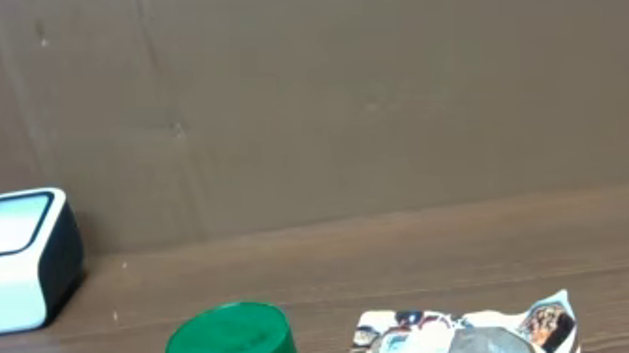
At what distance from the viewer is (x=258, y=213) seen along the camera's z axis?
651 mm

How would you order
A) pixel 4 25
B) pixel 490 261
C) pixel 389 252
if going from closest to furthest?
1. pixel 490 261
2. pixel 389 252
3. pixel 4 25

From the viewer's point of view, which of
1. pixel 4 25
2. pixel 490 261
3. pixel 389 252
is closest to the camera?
pixel 490 261

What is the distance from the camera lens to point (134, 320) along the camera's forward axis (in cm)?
52.1

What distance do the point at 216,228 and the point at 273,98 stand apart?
0.509 feet

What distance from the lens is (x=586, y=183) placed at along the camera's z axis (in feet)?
2.022

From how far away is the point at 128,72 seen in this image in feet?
1.998

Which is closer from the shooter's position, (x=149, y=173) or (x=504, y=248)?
(x=504, y=248)

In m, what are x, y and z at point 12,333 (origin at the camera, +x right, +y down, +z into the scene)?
(-0.262, 0.137, 0.536)

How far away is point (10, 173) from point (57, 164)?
5.3 cm

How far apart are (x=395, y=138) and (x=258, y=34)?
6.49 inches

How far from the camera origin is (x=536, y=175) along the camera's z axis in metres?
0.617

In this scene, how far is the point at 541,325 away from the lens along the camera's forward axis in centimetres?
36.6

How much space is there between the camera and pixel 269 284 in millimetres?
536

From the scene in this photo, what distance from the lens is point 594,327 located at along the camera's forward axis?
0.393 metres

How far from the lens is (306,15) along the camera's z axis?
22.80 inches

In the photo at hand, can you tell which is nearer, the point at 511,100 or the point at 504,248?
the point at 504,248

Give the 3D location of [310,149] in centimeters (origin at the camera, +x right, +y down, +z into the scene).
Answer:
(-0.3, -2.7, 62.4)

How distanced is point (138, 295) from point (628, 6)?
52.4 cm

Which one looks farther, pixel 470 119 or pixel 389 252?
pixel 470 119

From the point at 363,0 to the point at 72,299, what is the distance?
387 mm

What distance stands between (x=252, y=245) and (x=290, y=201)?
62mm

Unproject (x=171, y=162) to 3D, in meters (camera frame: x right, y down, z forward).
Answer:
(-0.145, -0.013, 0.639)
